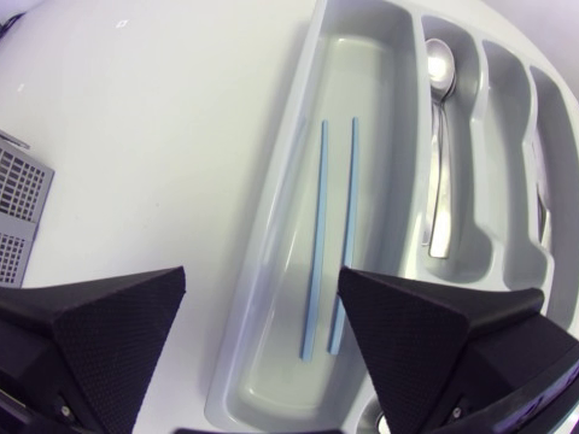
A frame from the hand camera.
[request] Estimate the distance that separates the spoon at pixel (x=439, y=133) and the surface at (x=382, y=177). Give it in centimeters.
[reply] Around 7.2 centimeters.
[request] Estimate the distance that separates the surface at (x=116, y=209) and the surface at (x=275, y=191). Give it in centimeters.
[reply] Around 14.7 centimeters.
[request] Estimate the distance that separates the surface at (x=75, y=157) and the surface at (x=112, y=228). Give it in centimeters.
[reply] Around 10.3 centimeters.
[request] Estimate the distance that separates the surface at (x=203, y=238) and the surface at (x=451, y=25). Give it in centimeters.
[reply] Around 28.6 centimeters.
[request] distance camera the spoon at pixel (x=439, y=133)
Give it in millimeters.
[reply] Its depth is about 201 millimeters.
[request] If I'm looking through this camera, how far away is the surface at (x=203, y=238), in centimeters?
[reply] It's about 19.1 centimeters away.
